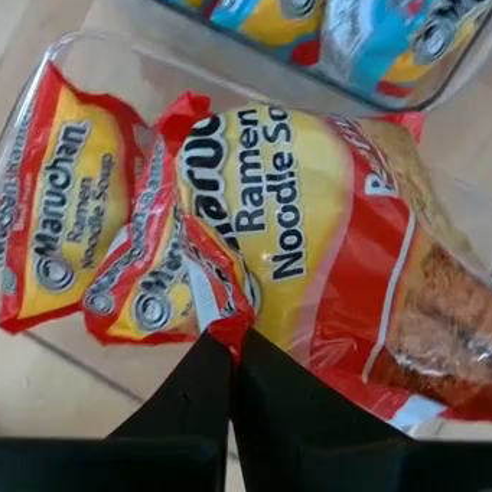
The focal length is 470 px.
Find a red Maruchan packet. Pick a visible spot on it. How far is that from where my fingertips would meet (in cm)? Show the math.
Where the fingertips would meet: at (225, 341), depth: about 11.0 cm
Red Maruchan packet: at (77, 155), depth: about 24.7 cm
Forward = object depth - fingertip depth = 24.7 - 11.0 = 13.7 cm
Right of the fingertips: about -6.5 cm
Down from the fingertips: about -7.4 cm
Distance = sqrt(forward^2 + right^2 + down^2) = sqrt(13.7^2 + (-6.5)^2 + (-7.4)^2) = 16.9 cm
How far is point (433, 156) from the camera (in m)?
0.286
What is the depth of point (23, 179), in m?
0.244
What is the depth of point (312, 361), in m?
0.121
